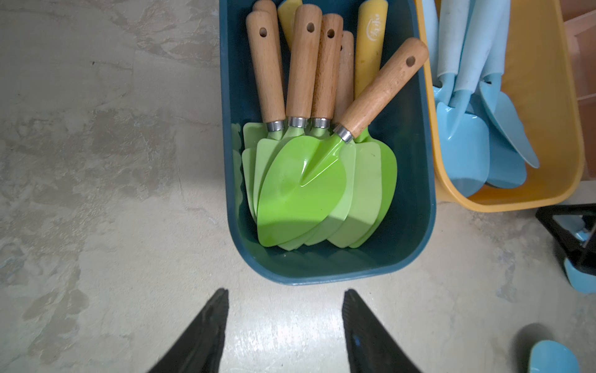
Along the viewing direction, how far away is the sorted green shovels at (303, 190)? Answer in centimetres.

about 18.5 cm

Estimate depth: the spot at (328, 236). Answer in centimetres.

about 19.7 cm

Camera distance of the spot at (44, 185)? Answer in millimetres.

about 182 mm

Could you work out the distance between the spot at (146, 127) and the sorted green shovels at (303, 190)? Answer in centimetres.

about 15.9 cm

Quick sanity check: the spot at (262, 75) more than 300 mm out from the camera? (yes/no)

no

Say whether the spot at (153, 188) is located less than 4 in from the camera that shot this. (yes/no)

no

